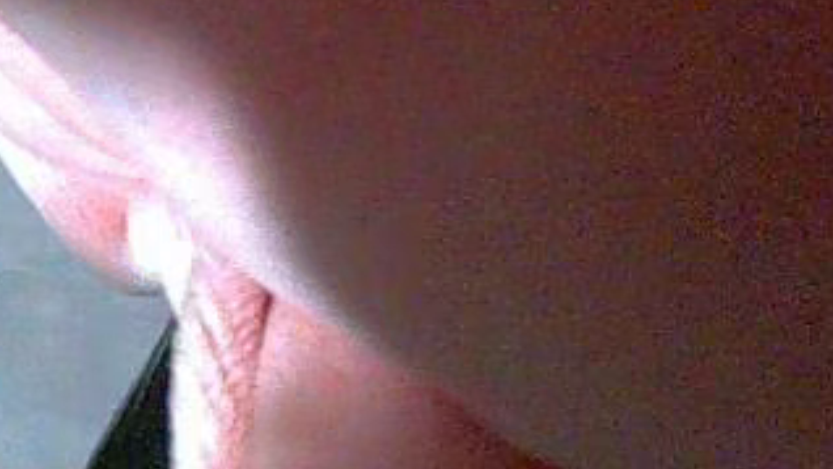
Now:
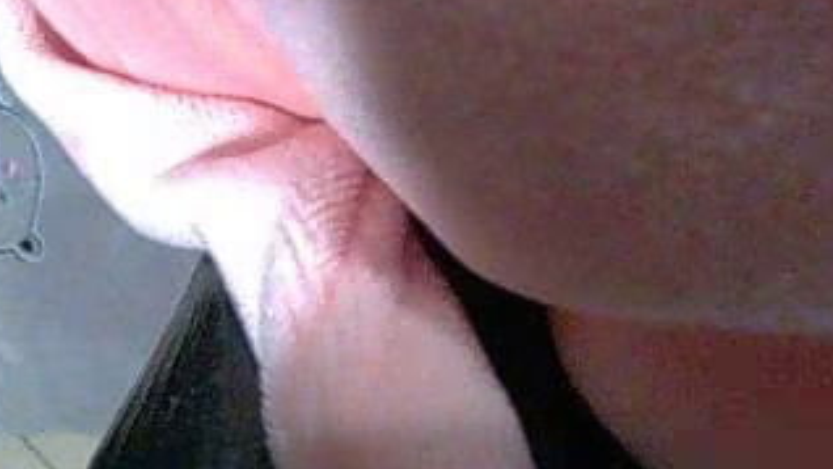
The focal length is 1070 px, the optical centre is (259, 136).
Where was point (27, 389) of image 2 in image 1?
out of view
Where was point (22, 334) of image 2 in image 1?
out of view
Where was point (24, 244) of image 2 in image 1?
out of view
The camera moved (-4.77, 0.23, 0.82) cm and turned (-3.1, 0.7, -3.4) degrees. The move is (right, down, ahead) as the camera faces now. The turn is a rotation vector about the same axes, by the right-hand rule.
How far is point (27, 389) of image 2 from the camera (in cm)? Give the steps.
Same point in image 1: out of view, so can't triangulate
Depth by eye ~ 62.6 cm
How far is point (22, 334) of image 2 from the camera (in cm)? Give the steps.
Same point in image 1: out of view, so can't triangulate
Depth by eye ~ 60.6 cm
